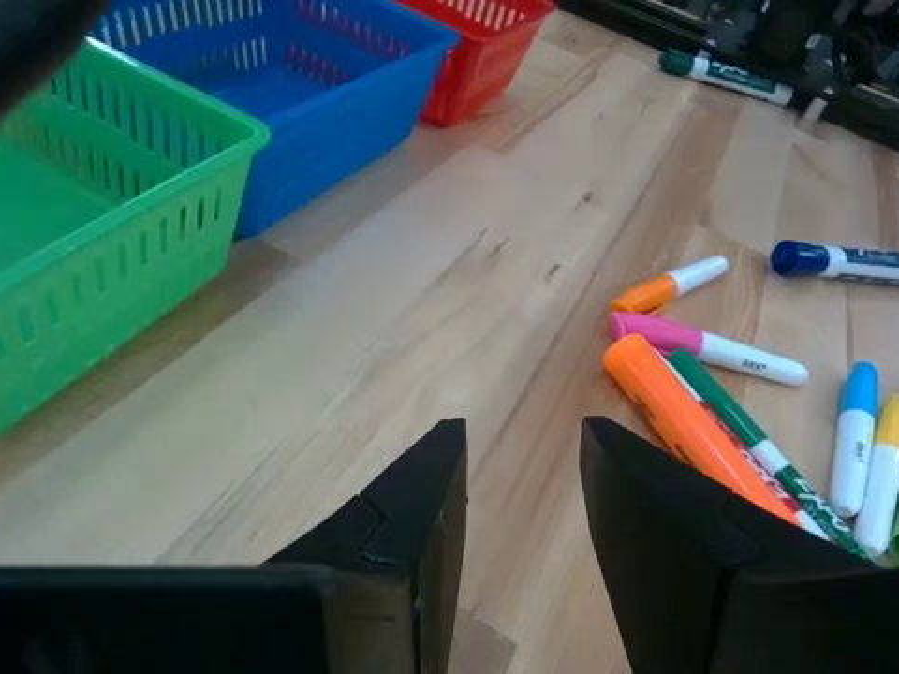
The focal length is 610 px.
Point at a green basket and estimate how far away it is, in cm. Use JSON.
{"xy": [51, 221], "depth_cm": 20.9}
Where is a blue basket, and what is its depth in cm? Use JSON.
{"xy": [323, 64], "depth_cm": 32.1}
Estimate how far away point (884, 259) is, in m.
0.327
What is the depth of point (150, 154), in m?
0.199
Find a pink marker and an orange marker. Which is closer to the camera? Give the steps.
Pink marker: at (671, 336), depth: about 24.2 cm
Orange marker: at (688, 429), depth: about 20.3 cm
Compare the depths: 20.3 < 24.2
Closer to the camera: orange marker
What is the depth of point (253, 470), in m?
0.168
